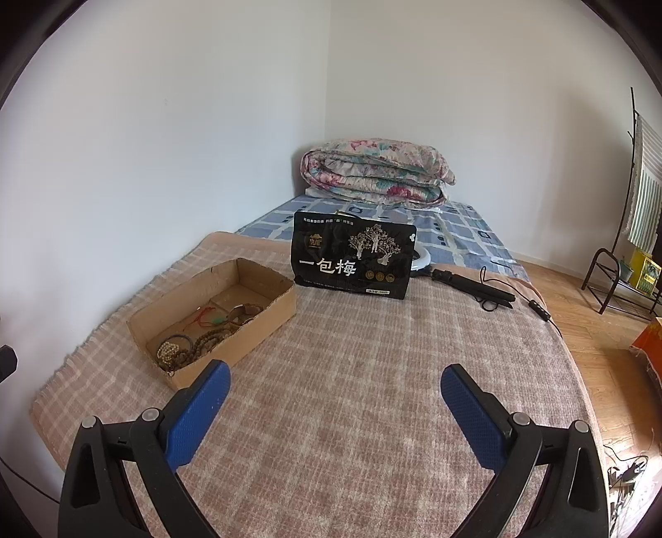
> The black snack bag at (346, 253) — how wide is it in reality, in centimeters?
Probably around 14.6cm.
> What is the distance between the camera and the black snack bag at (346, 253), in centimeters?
Approximately 48.6cm.
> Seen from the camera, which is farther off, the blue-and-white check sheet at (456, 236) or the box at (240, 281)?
It's the blue-and-white check sheet.
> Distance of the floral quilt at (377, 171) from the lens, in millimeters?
I'd estimate 1106mm.
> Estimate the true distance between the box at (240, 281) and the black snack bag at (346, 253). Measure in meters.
Straight line: 0.226m.
